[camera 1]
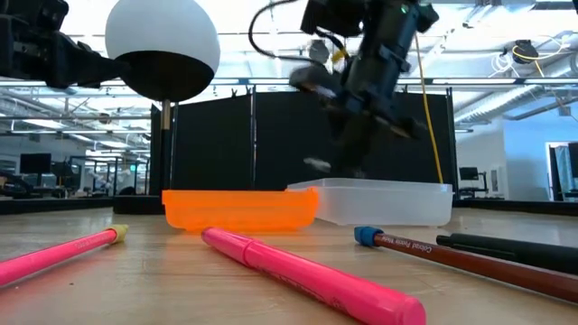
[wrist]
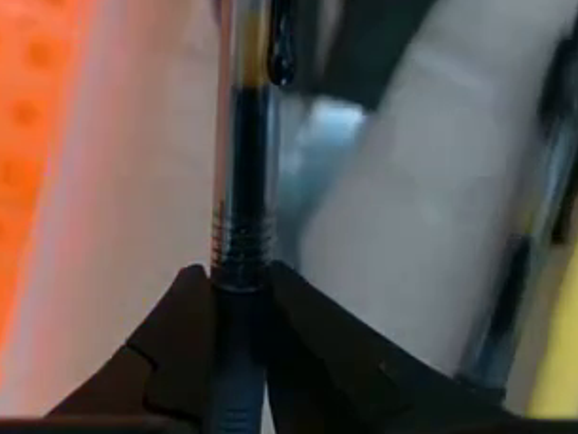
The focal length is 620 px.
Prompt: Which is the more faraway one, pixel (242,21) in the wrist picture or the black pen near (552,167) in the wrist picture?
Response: black pen near (552,167) in the wrist picture

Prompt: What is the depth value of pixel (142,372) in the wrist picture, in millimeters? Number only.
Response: 67

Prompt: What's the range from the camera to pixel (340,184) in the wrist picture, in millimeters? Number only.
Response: 149

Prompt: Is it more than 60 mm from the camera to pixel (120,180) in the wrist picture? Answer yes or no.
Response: yes

